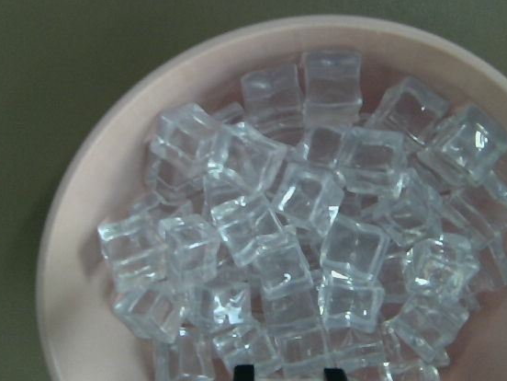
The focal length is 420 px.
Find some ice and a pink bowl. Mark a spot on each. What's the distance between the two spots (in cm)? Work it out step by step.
Ice: pixel (332, 72), depth: about 16.5 cm
Pink bowl: pixel (500, 344), depth: about 18.4 cm
Gap across the image: about 13.8 cm
Depth gap = 18.4 - 16.5 = 1.9 cm
Straight-line distance = sqrt(gap across the image^2 + depth gap^2) = sqrt(13.8^2 + 1.9^2) = 13.9 cm
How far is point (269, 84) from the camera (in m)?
0.177
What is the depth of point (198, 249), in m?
0.176
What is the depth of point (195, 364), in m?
0.194
